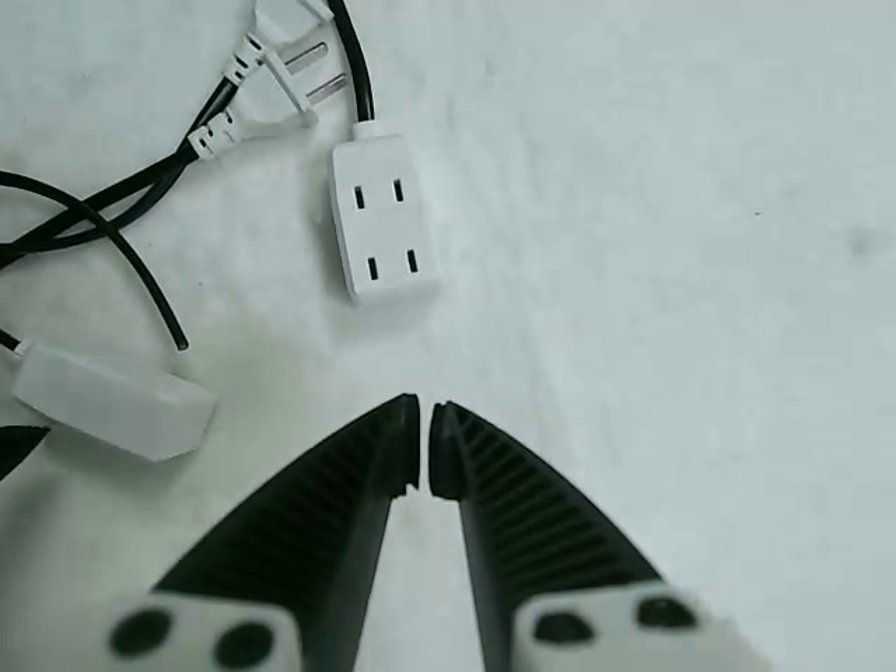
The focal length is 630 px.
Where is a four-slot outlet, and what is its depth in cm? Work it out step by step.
Pixel: (380, 216)
Edge pixels: (334, 217), (422, 199)
Apparent span = √((422 − 334)² + (217 − 199)²) = 90 px
Real span ≈ 2.7 cm
Depth = focal length × real span / apparent span = 630 × 2.7 / 90 = 18.9 cm
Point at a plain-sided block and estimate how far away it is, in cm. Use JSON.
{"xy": [111, 399], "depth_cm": 18.7}
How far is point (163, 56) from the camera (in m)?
0.21
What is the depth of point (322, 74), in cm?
21.0
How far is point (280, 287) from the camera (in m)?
0.21
